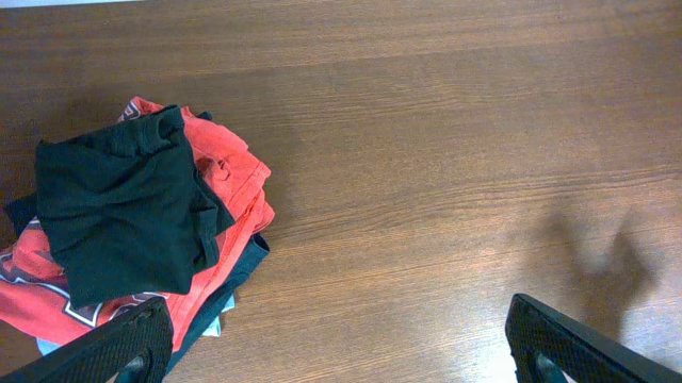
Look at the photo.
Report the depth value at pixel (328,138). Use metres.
about 0.515 m
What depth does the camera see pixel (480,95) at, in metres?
about 0.562 m
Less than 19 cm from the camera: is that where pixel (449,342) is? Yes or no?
no
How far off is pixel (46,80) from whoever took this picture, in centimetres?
about 49.7 cm
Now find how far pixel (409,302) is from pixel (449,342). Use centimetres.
about 7.2 cm
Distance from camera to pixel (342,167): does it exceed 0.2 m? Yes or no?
yes
